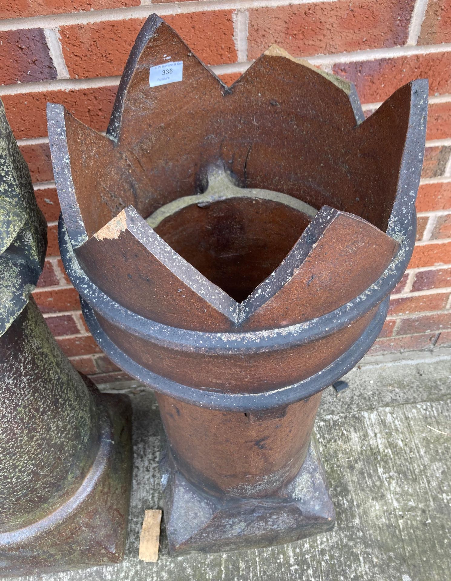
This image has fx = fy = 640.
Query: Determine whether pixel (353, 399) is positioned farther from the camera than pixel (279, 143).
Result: Yes
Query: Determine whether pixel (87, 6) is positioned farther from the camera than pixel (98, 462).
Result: No
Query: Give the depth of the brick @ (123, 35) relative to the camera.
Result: The brick @ (123, 35) sits 82.9 centimetres from the camera.
